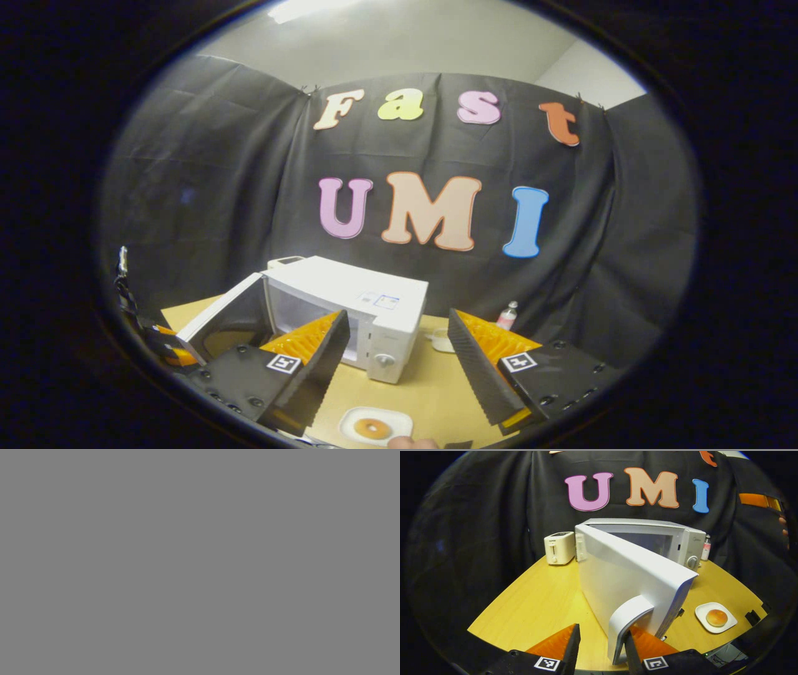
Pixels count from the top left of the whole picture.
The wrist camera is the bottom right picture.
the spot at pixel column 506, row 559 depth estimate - 0.63 meters
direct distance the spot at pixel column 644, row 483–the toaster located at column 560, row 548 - 0.65 meters
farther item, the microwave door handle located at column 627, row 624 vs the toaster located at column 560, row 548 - the toaster
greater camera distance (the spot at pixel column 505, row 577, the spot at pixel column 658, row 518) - the spot at pixel column 658, row 518
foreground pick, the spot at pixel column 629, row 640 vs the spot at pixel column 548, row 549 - the spot at pixel column 629, row 640
